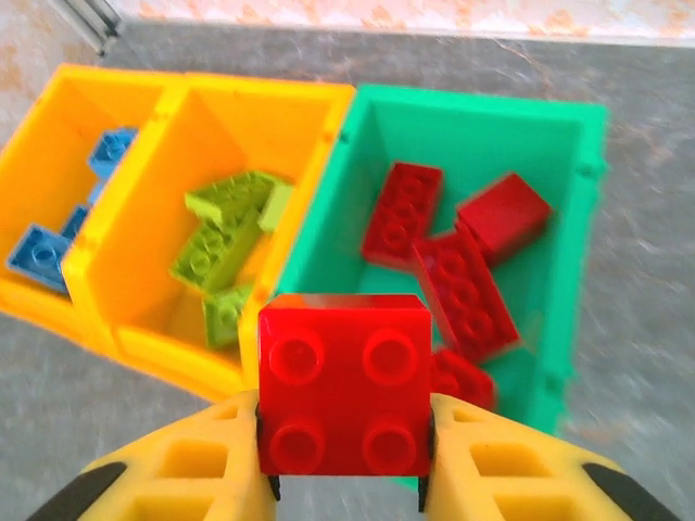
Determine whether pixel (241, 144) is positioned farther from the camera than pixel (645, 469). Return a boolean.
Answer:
true
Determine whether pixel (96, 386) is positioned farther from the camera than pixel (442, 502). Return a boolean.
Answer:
true
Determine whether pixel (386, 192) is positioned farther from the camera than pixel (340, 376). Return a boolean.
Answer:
true
